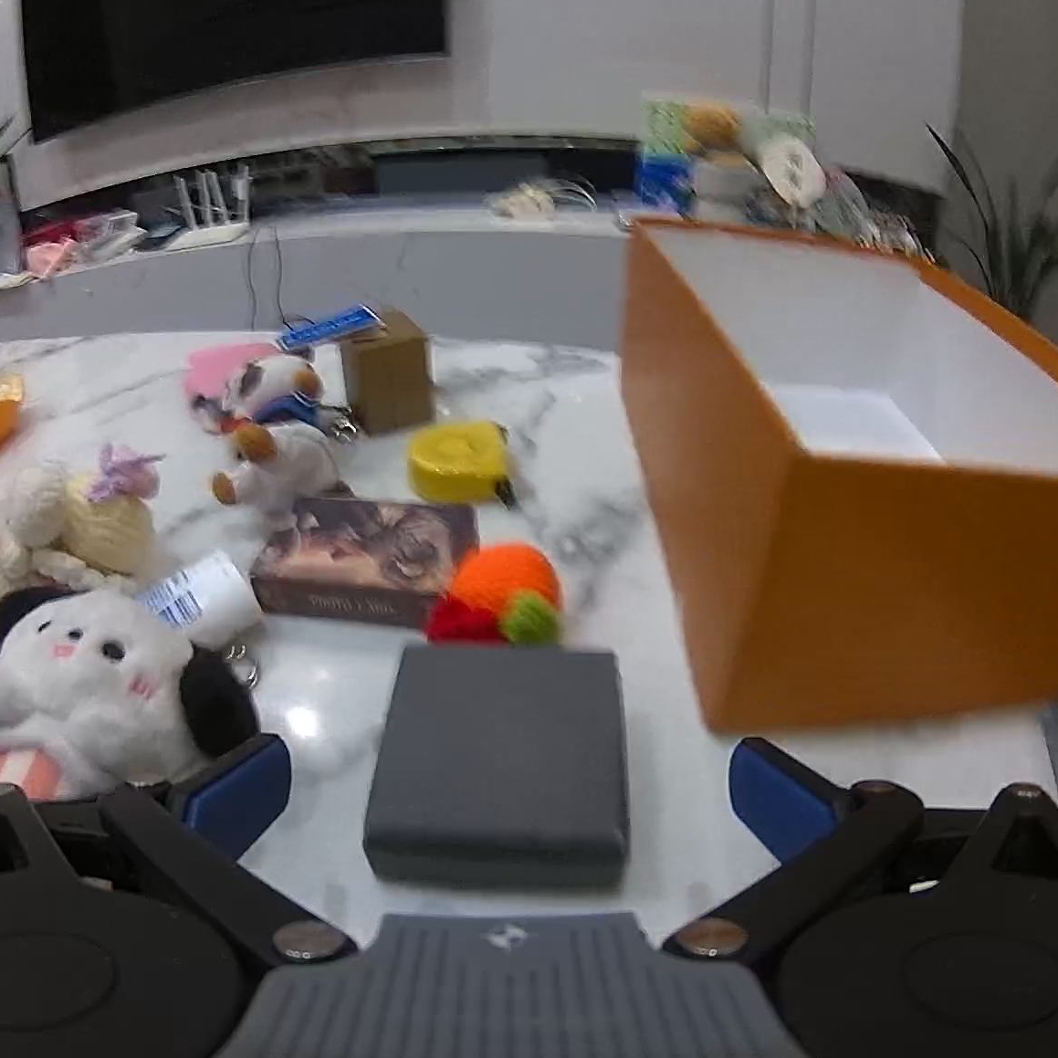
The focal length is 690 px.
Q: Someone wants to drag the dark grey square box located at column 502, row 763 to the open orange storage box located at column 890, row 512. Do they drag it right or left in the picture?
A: right
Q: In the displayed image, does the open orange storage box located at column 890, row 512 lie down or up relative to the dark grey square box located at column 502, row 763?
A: up
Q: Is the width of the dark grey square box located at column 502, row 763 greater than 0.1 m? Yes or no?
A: no
